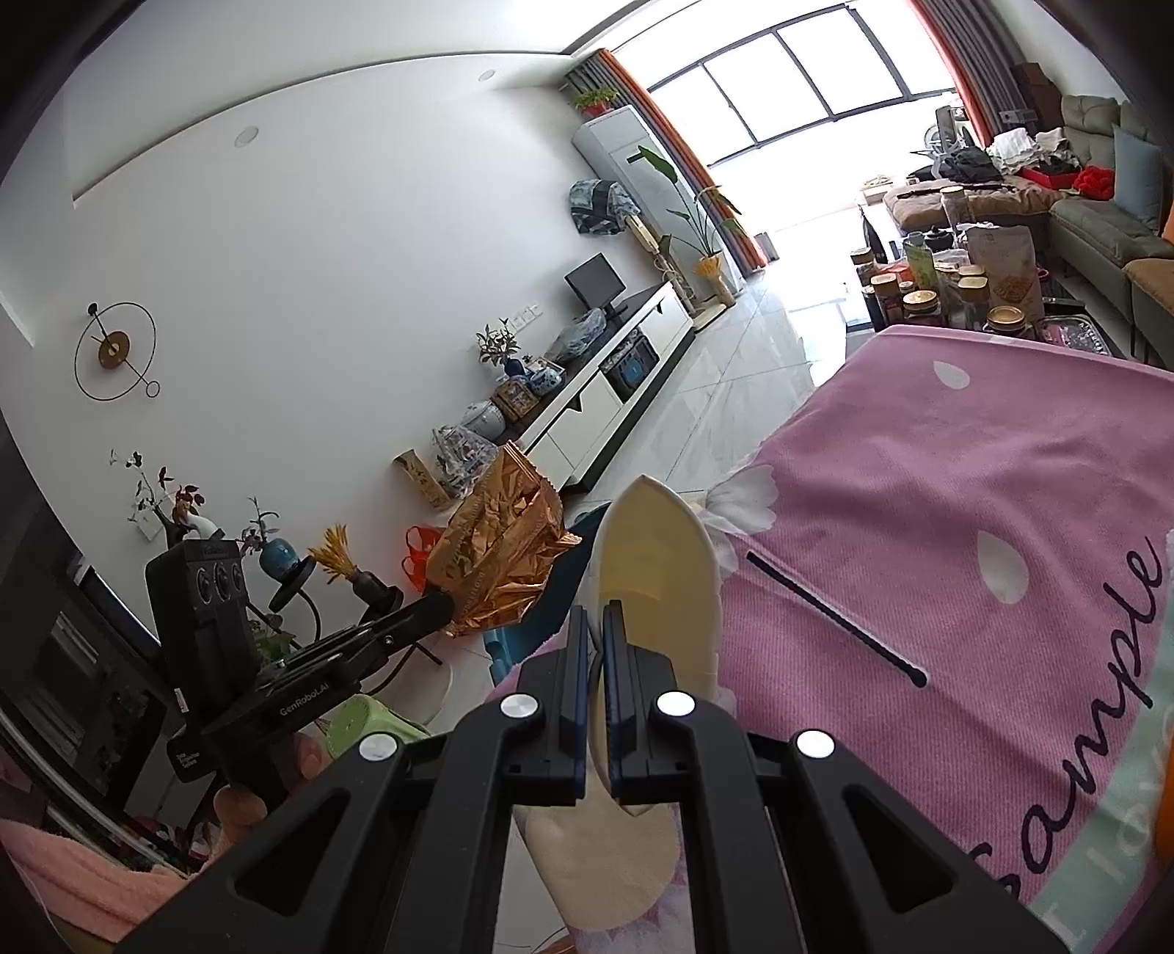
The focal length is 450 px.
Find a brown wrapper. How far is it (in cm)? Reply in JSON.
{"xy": [491, 561], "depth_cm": 25.2}
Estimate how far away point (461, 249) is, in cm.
190.3
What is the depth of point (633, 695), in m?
0.081
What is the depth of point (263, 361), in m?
1.317
